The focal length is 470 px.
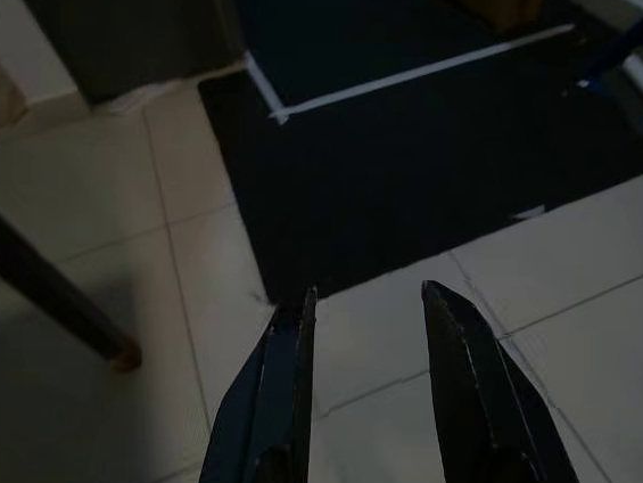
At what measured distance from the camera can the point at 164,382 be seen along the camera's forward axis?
855 millimetres

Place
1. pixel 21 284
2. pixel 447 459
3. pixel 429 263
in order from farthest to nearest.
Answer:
1. pixel 429 263
2. pixel 21 284
3. pixel 447 459

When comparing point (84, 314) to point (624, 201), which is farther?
point (624, 201)

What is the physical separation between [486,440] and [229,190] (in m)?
1.099

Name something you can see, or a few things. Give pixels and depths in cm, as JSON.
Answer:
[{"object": "table leg", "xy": [44, 302], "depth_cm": 68.7}]

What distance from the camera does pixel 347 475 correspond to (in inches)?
28.44

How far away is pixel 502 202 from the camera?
1015 mm

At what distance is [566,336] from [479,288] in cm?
17.0

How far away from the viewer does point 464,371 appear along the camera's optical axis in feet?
0.260

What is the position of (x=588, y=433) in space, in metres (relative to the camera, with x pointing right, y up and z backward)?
(0.422, -0.303, -0.724)

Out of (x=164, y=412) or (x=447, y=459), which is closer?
(x=447, y=459)

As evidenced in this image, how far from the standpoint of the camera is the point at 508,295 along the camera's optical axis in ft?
2.889

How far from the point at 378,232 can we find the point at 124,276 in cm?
54.9

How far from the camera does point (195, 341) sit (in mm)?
896

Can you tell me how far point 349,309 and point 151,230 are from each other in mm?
503

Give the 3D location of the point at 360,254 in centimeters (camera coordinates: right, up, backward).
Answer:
(8.1, -2.8, -97.3)

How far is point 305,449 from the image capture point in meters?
0.079

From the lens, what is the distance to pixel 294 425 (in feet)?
0.227
